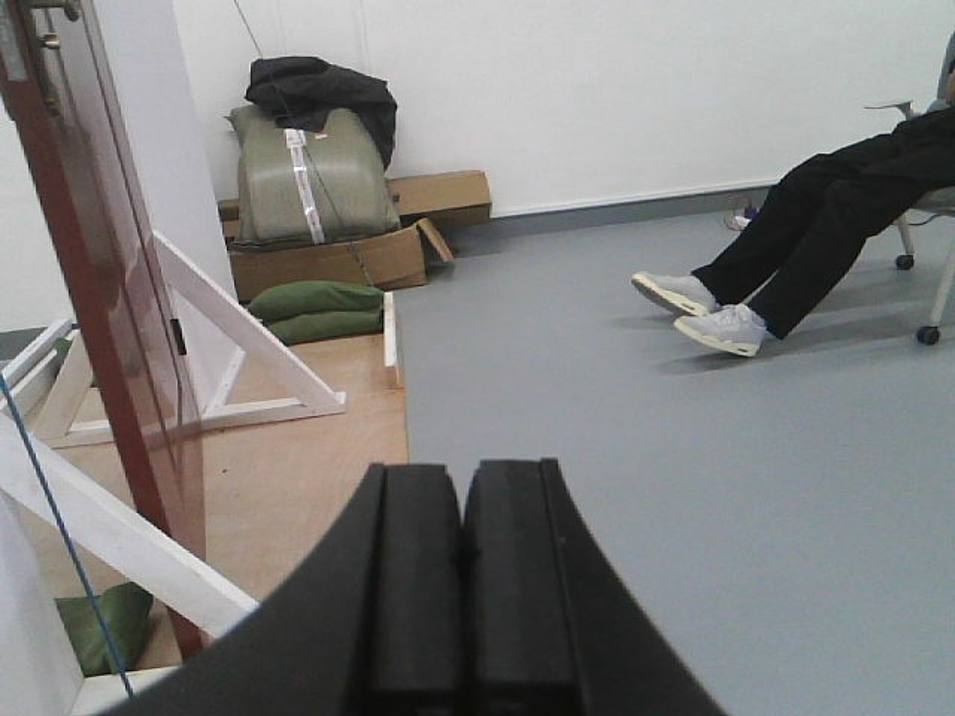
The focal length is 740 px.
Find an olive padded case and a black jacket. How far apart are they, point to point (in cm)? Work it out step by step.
Olive padded case: pixel (315, 170), depth ≈ 287.8 cm
Black jacket: pixel (323, 90), depth ≈ 294.8 cm
Difference across the image ≈ 33.5 cm
Depth difference = 294.8 − 287.8 = 7.0 cm
Distance = √(difference across the image² + depth difference²) = √(33.5² + 7.0²) = 34.2 cm
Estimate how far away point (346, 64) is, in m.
3.223
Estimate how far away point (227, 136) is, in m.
3.271
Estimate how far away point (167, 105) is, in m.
2.081
